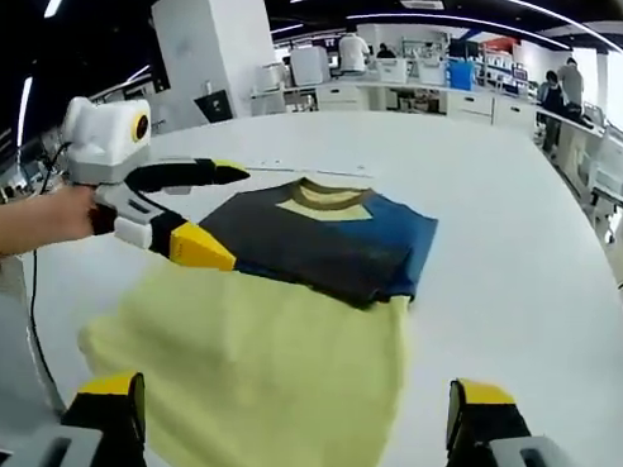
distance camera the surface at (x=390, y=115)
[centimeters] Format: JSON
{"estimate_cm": 88.4}
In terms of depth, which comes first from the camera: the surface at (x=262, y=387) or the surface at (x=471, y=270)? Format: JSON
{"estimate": "surface at (x=262, y=387)"}
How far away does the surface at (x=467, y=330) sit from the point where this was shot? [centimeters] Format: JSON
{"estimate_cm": 20.6}
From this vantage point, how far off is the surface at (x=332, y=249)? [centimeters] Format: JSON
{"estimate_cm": 31.8}
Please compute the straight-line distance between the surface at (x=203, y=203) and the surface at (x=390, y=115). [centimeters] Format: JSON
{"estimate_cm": 73.9}
